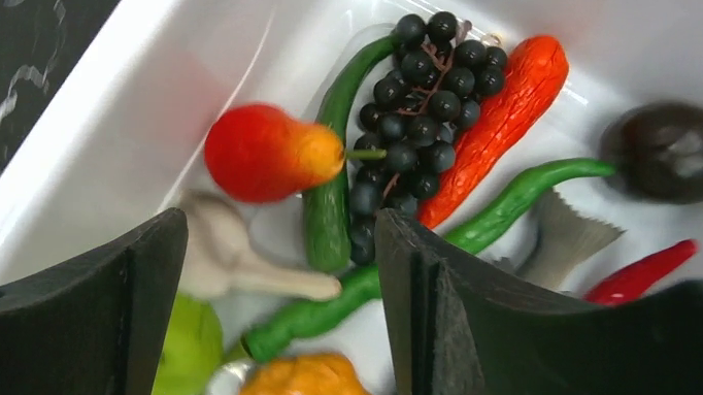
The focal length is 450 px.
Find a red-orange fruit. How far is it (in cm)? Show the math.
Location: (264, 153)
Opposite edges: (273, 203), (305, 122)
Span in the image = sqrt((305 - 273)^2 + (203 - 122)^2) = 87 px
Physical span: about 4.6 cm
Distance from the camera = focal length * physical span / span in the image = 450 * 4.6 / 87 = 23.8 cm
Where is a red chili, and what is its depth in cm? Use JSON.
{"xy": [640, 274], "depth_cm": 24.9}
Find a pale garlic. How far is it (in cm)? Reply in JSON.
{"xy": [224, 249], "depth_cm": 25.0}
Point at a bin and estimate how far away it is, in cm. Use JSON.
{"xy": [176, 37], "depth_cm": 15.8}
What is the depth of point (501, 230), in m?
0.262
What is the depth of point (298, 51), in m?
0.286
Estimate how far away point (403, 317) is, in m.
0.112
